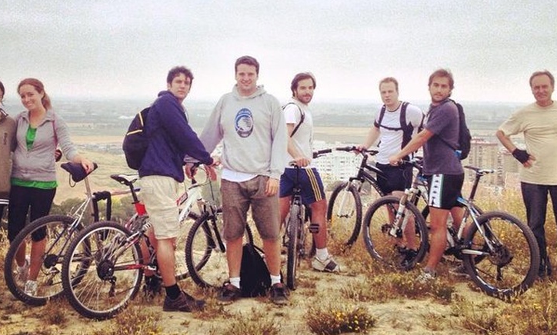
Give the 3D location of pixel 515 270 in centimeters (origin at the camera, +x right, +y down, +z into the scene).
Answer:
(255, 111, 576)

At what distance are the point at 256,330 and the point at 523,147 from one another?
13.2ft

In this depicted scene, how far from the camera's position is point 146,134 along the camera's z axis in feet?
15.1

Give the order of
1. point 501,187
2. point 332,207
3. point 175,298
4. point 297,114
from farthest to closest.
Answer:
point 501,187, point 332,207, point 297,114, point 175,298

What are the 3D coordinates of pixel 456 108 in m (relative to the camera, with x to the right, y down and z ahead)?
(1.82, -0.60, 5.47)

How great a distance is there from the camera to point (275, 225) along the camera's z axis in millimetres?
5128

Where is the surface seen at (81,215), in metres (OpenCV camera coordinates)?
(-1.91, 0.47, 5.07)

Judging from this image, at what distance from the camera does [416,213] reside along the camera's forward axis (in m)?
5.96

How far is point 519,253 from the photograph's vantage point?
246 inches

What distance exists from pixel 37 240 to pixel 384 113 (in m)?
4.24

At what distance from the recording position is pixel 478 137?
27.4 feet

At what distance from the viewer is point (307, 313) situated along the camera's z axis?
4.63 metres

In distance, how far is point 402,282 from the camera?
540 cm

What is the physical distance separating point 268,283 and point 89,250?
1.78 m

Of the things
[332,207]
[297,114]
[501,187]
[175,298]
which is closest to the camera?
[175,298]

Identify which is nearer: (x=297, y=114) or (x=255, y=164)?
(x=255, y=164)

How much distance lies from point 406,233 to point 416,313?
1.75 meters

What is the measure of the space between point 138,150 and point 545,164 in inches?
162

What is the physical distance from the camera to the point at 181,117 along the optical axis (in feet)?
15.2

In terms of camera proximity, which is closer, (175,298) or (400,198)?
(175,298)

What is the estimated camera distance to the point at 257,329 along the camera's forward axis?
417cm

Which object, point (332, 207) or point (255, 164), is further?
point (332, 207)

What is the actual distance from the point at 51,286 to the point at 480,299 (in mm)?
4208
